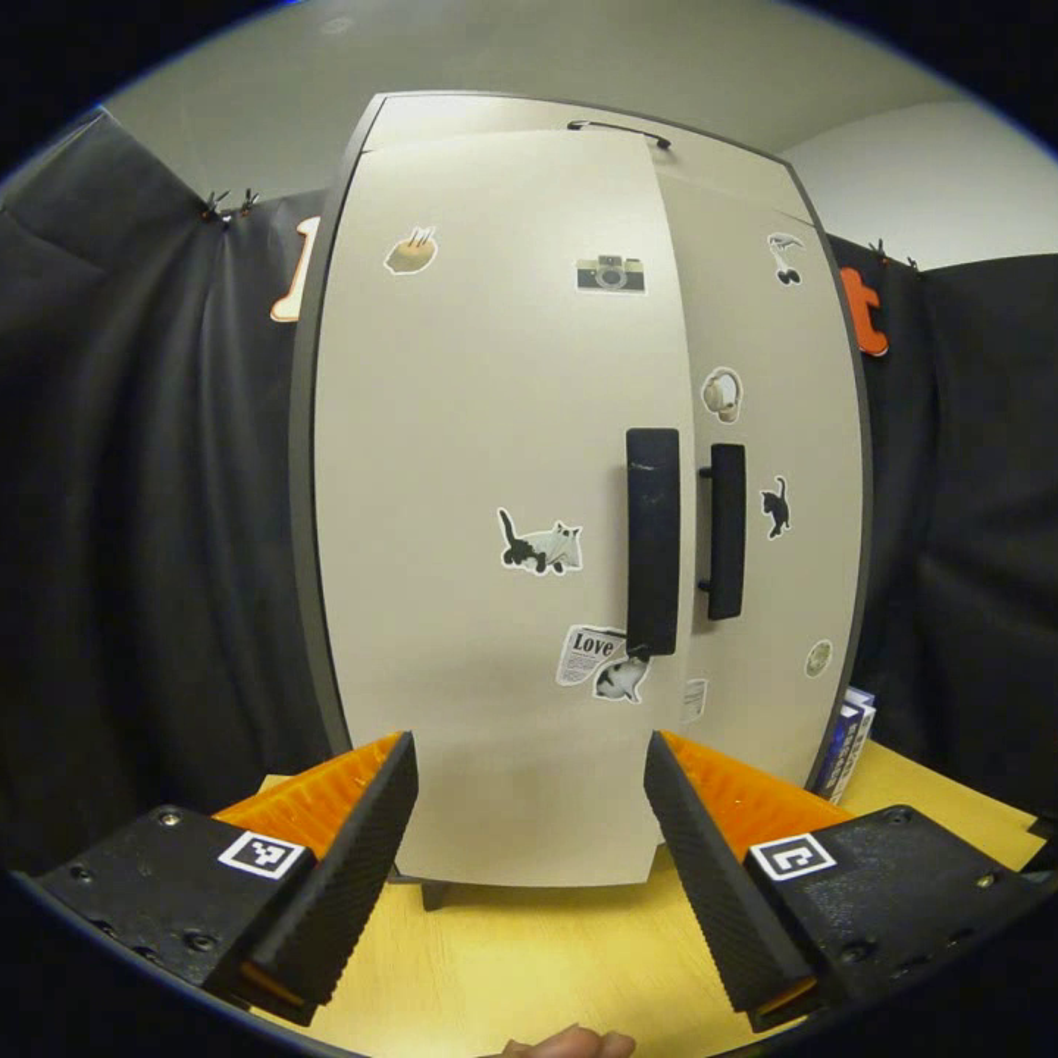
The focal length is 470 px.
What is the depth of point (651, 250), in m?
0.231
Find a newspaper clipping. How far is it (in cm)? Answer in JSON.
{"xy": [595, 659], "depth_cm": 26.0}
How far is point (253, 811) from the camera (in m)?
0.080
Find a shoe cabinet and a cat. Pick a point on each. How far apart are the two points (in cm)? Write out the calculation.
Shoe cabinet: at (581, 485), depth ≈ 24.9 cm
Cat: at (540, 541), depth ≈ 25.1 cm
Gap in the image plane ≈ 4.0 cm
Depth gap = 25.1 − 24.9 = 0.2 cm
Straight-line distance = √(gap in the image plane² + depth gap²) = √(4.0² + 0.2²) = 4.0 cm
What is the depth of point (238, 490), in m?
0.696
